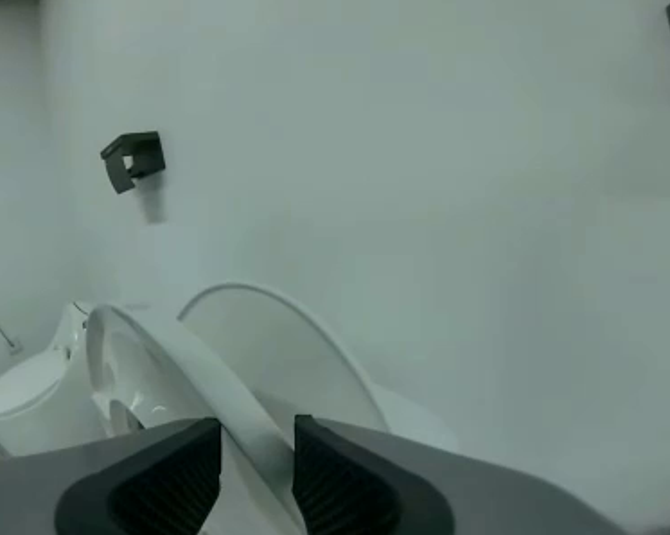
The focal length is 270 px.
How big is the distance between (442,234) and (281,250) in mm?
278

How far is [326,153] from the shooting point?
41.1 centimetres

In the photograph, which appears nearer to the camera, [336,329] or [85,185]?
[336,329]

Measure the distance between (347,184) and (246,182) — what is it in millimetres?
201

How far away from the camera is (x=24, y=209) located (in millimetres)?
788

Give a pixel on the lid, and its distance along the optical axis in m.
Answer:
(291, 336), 0.186 m

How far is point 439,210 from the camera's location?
373 millimetres

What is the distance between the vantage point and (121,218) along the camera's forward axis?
0.734 m

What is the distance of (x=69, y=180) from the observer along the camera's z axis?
2.862ft

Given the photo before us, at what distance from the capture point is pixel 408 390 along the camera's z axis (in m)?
0.481

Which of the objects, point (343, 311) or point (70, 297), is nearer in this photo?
point (343, 311)

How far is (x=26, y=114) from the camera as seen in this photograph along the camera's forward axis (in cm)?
72.3

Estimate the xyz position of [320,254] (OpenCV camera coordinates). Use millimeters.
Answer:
(-24, -23, 472)

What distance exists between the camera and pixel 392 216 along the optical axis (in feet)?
1.321

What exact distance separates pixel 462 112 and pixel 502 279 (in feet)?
0.714

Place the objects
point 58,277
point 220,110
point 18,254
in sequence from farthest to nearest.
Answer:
point 58,277 → point 18,254 → point 220,110

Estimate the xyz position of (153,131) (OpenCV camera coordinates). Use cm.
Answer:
(-42.4, -34.9, 53.0)

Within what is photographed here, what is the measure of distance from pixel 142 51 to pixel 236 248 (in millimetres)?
577
